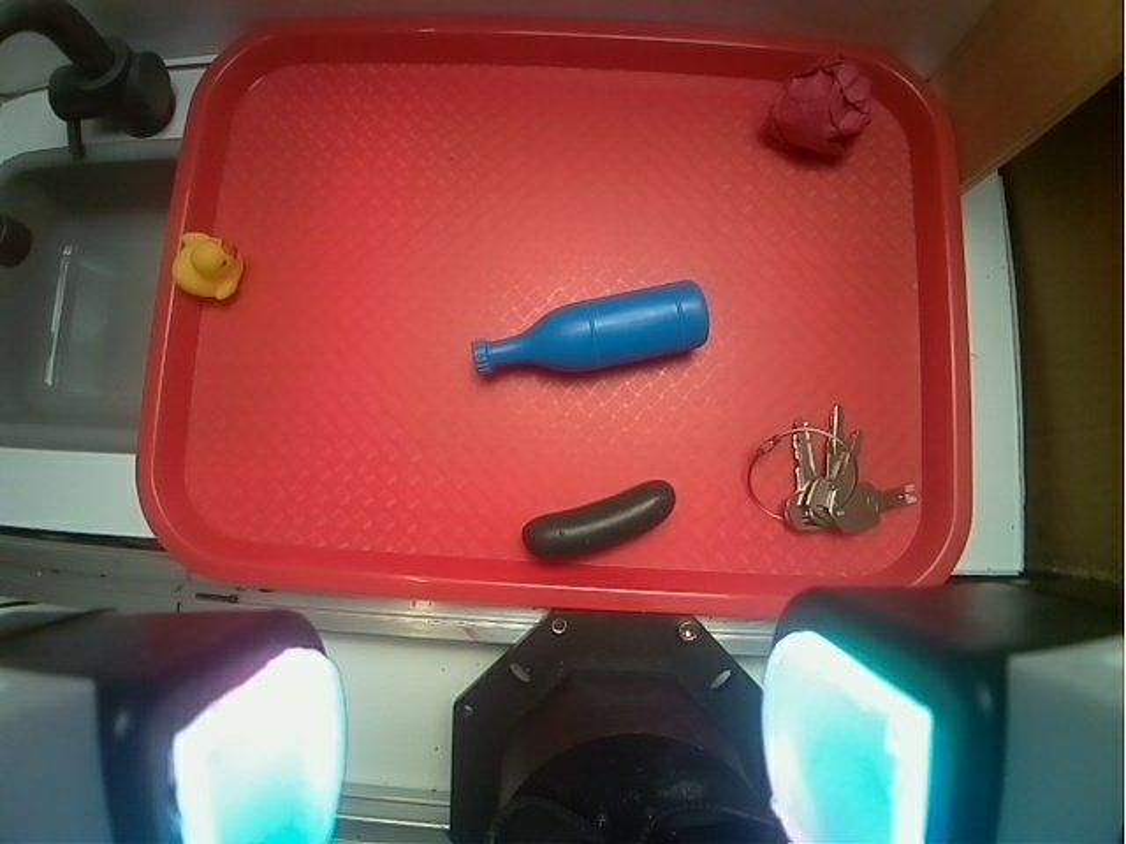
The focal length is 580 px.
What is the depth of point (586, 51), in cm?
30.4
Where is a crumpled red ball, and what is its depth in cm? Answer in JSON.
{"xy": [820, 109], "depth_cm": 27.8}
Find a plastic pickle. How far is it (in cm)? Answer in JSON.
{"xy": [599, 519], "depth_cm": 26.9}
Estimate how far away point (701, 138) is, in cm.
30.6
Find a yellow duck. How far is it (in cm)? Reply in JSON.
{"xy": [208, 266], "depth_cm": 28.4}
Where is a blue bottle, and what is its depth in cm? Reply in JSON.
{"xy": [595, 331], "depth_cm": 27.4}
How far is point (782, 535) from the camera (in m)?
0.28
